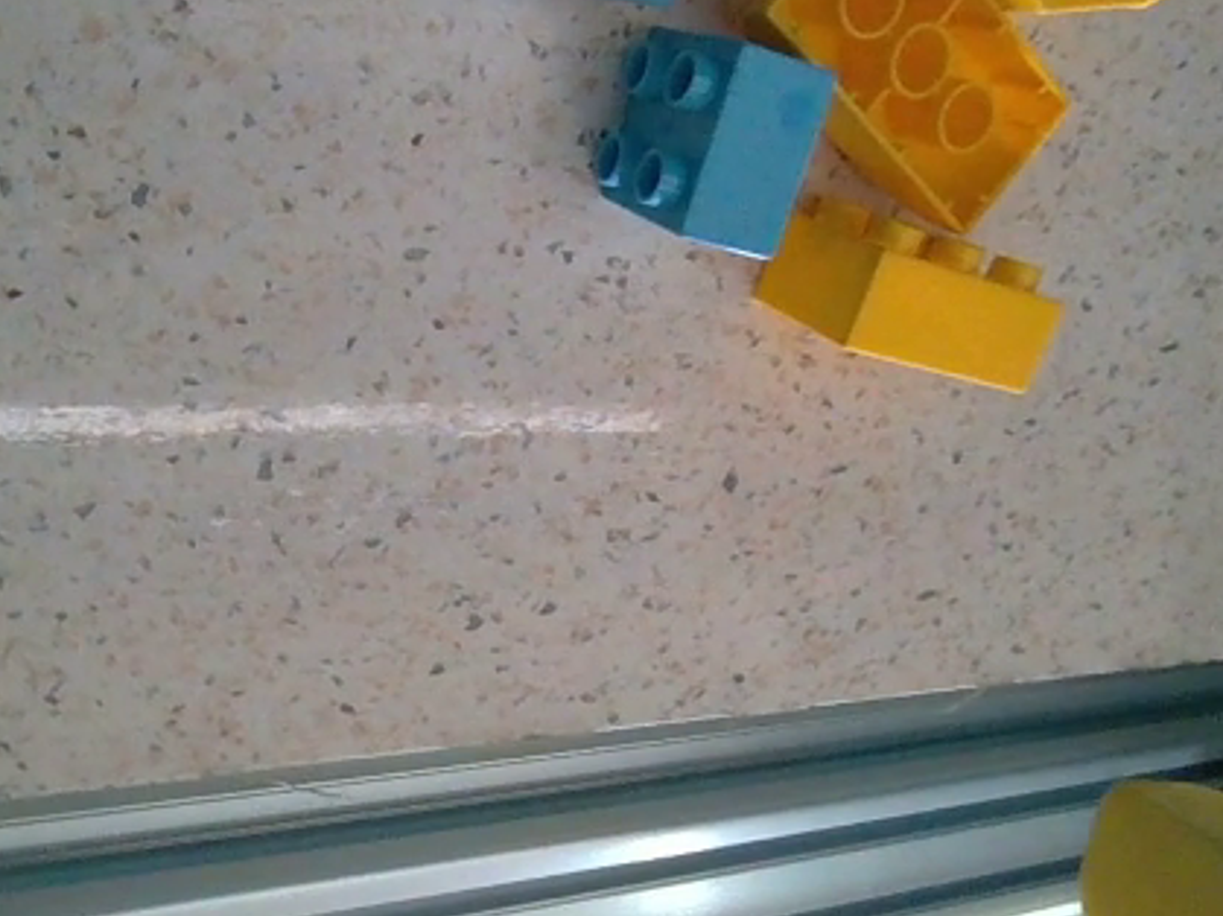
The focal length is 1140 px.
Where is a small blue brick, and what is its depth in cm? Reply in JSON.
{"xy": [716, 150], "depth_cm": 17.9}
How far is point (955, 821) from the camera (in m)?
0.33
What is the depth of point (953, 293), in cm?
20.7
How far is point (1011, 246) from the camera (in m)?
0.25
